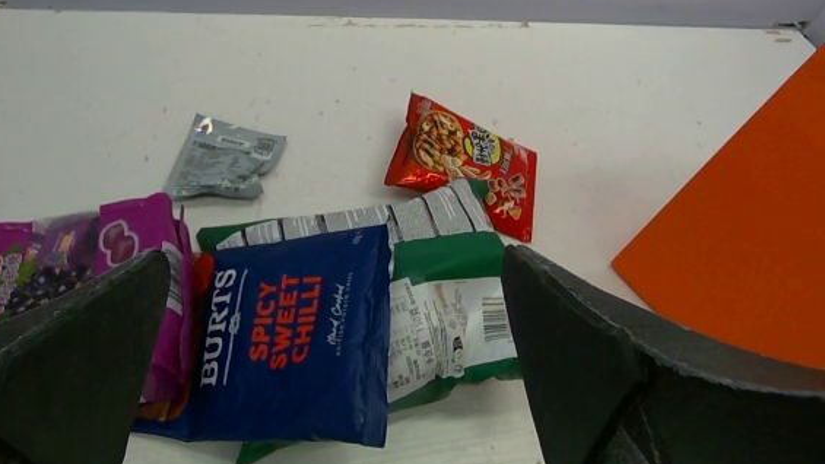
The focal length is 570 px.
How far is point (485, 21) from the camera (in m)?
0.742
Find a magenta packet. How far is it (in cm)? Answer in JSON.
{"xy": [38, 276], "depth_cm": 36.7}
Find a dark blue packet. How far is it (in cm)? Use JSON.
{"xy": [284, 340], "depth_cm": 35.2}
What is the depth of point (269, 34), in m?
0.654
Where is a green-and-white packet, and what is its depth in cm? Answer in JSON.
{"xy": [453, 304], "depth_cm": 39.1}
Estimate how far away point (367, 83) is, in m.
0.622
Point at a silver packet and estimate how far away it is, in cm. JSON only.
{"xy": [228, 158], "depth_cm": 51.2}
